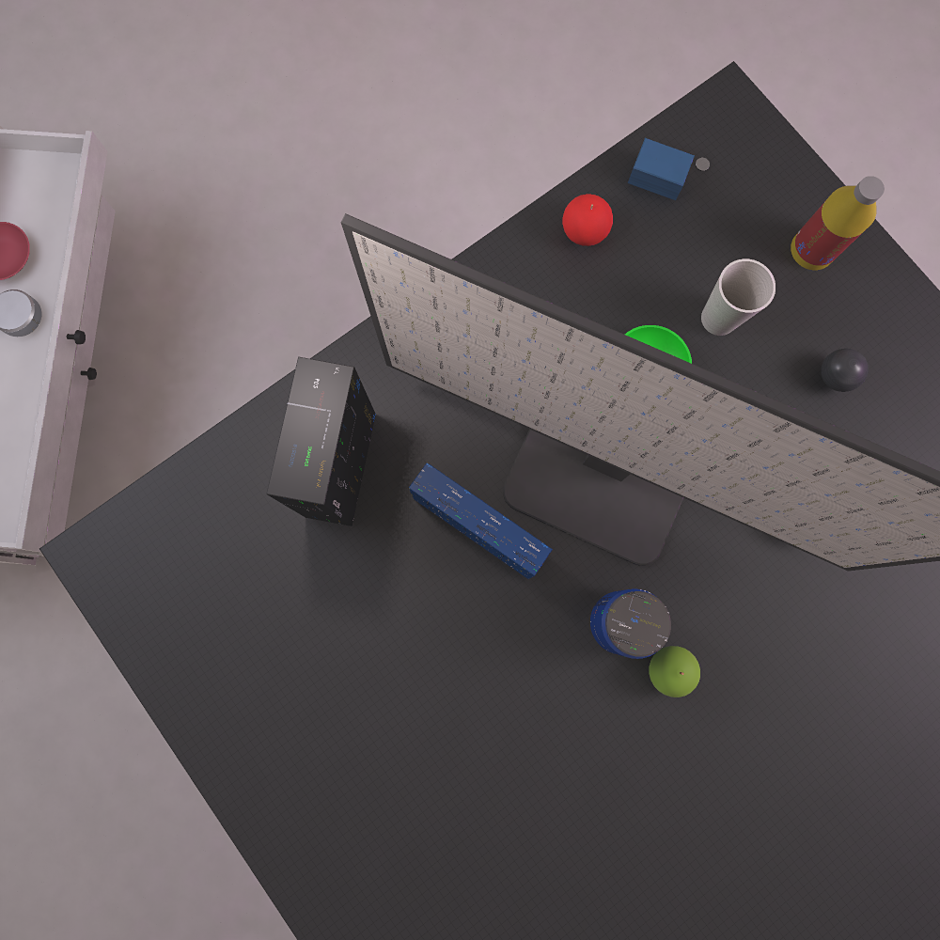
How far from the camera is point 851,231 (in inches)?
39.84

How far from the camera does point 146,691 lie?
102.3 cm

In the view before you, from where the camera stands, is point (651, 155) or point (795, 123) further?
point (795, 123)

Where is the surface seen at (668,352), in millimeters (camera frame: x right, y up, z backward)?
(267, 159, -1095)

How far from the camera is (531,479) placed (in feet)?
3.484

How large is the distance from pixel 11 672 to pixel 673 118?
1.739m

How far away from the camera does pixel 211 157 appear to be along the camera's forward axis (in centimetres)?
202.3

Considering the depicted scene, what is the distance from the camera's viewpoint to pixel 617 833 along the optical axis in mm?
996

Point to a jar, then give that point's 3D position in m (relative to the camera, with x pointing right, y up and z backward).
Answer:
[631, 623], at (0.184, -0.175, -0.928)

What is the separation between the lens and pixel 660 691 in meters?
0.994

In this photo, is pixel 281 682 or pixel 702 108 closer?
pixel 281 682

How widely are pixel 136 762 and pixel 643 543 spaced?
1312 millimetres

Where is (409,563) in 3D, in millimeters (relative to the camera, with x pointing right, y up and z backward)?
(-78, -121, -1052)

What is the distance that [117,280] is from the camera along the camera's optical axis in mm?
1966

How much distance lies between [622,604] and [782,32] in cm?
183.7

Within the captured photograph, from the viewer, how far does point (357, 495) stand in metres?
1.059

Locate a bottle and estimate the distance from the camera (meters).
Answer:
(837, 224), 1.011 meters

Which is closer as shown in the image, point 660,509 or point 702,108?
point 660,509

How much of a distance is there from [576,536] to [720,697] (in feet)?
0.885
